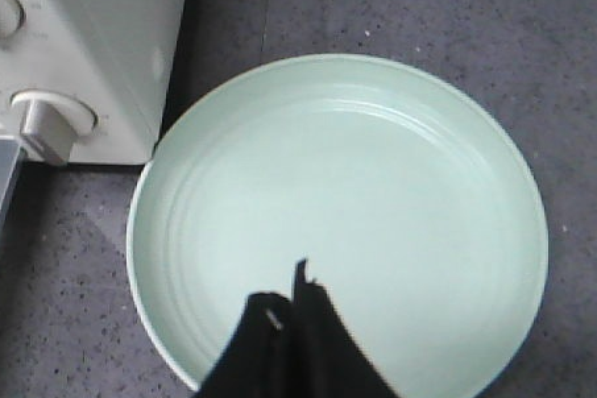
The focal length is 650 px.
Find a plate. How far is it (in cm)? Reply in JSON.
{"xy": [352, 164], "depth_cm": 34.5}
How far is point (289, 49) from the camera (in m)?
0.389
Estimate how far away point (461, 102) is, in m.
0.332
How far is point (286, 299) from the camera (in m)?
0.111
